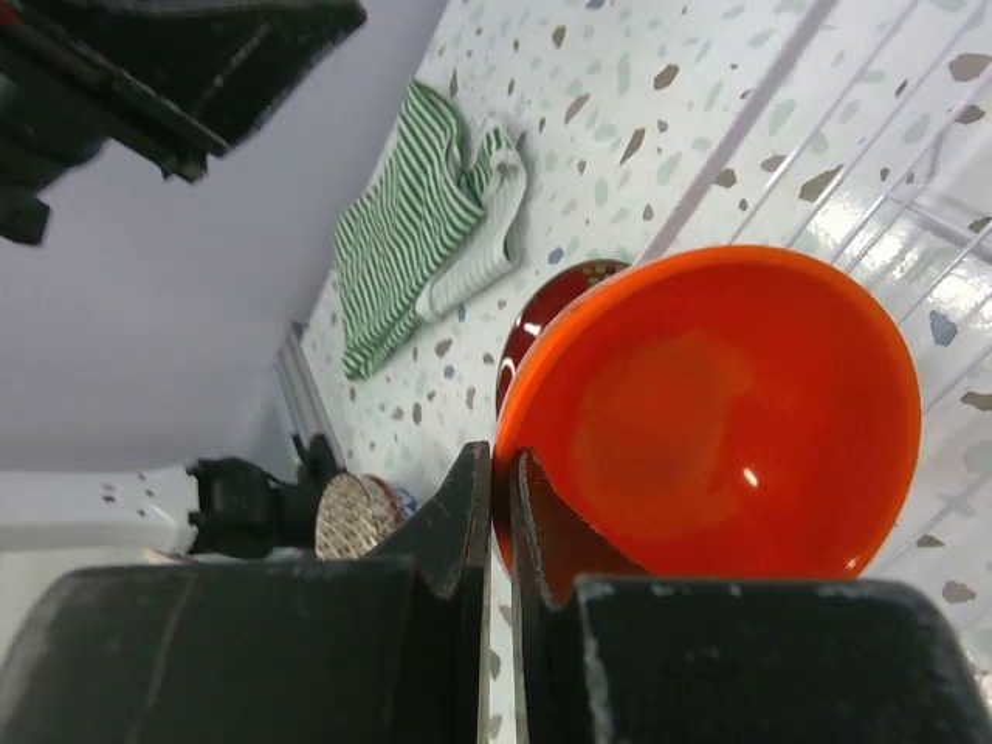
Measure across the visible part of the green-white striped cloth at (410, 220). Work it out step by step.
Actual size ≈ 25.4 cm
Opposite edges: (345, 346), (461, 122)
Apparent size = √((461 - 345)² + (346 - 122)²) = 252 px
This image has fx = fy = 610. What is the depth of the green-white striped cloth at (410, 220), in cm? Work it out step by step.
Distance from the camera = focal length · actual size / apparent size = 610 · 25.4 / 252 = 61.5 cm
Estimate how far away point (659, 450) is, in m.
0.19
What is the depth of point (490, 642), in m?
0.07
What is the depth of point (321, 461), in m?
0.67
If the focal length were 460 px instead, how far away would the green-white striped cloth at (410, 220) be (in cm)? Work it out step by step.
Distance from the camera = focal length · actual size / apparent size = 460 · 25.4 / 252 = 46.4 cm
